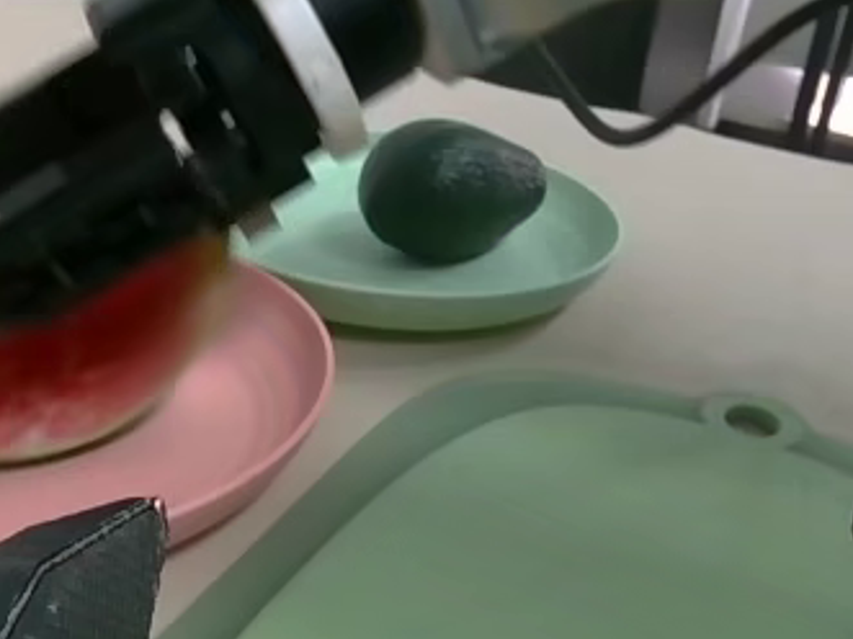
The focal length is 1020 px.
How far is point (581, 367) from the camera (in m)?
0.367
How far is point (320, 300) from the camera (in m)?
0.364
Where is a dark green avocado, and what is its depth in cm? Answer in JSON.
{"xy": [449, 189], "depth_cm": 39.6}
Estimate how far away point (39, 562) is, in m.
0.076
